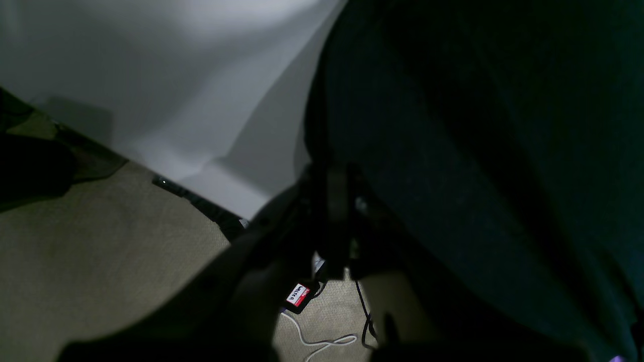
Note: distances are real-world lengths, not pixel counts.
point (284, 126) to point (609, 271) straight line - 26.4 centimeters
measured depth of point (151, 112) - 13.6 centimeters
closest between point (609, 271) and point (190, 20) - Point (190, 20)
